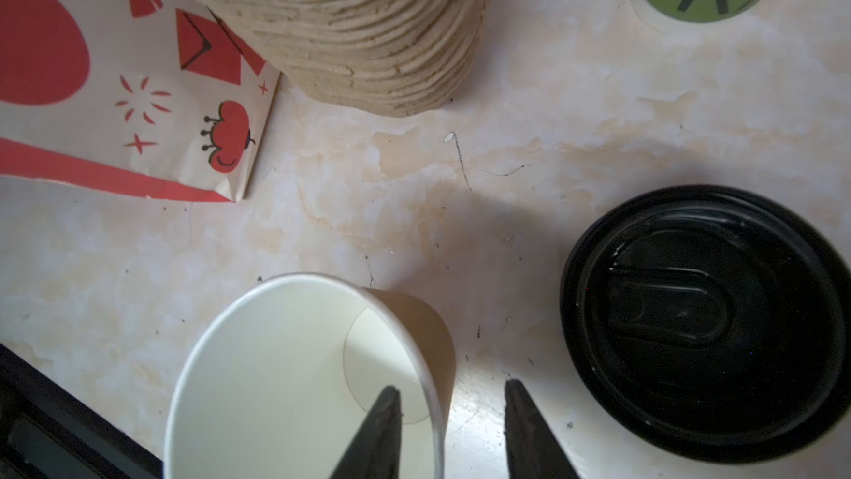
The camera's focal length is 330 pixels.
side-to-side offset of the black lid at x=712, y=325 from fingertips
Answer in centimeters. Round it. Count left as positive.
-11
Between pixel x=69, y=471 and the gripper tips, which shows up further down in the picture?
pixel x=69, y=471
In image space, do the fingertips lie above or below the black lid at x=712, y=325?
below
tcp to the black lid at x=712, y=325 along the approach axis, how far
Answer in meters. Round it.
0.04
